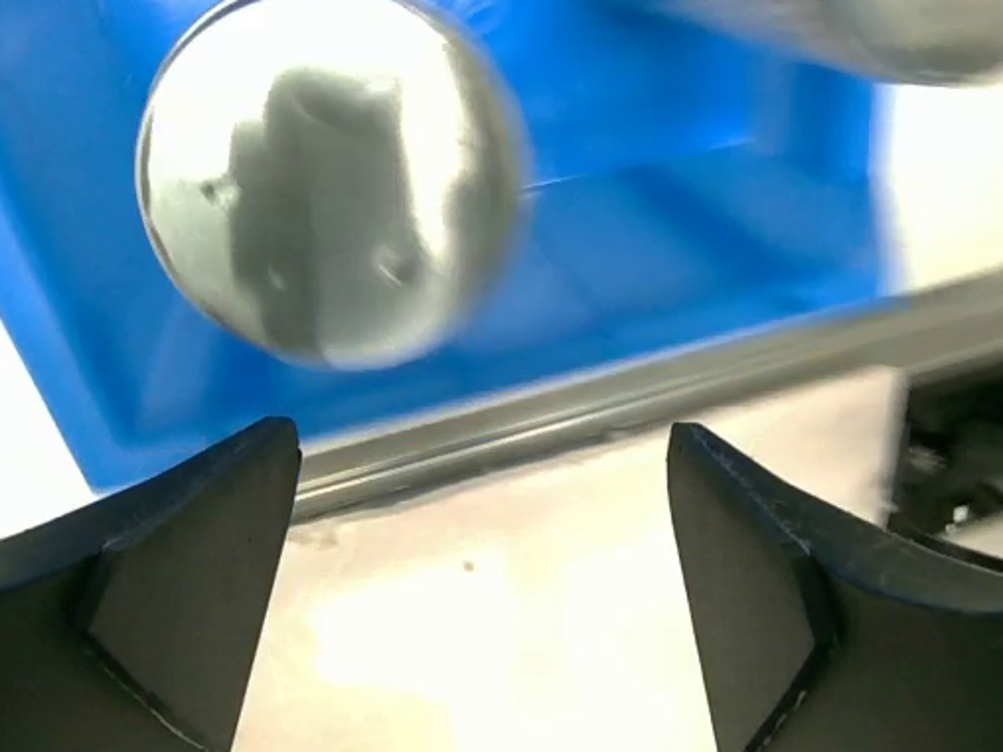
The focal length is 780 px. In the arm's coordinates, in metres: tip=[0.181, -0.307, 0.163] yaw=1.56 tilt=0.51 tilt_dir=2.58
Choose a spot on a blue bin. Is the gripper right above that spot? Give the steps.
Blue bin: at (703, 210)
Going straight down, the gripper lands at: (380, 222)
Error right in the picture ≈ 0.094 m
Error up in the picture ≈ 0.014 m
Picture right, in the arm's axes = (cos(yaw), sin(yaw)) = (cos(1.56), sin(1.56)) = (0.011, 1.000)
Picture up, in the arm's axes = (-sin(yaw), cos(yaw)) = (-1.000, 0.011)
Move = error right * picture right + error up * picture up = 0.094 * (0.011, 1.000) + 0.014 * (-1.000, 0.011) = (-0.013, 0.094) m
Goal = tip + move = (0.181, -0.307) + (-0.013, 0.094) = (0.168, -0.213) m
Distance to move = sqrt((-0.013)^2 + 0.094^2) = 0.095 m
Lined up (within 0.02 m)? 0.095 >= 0.02, so no
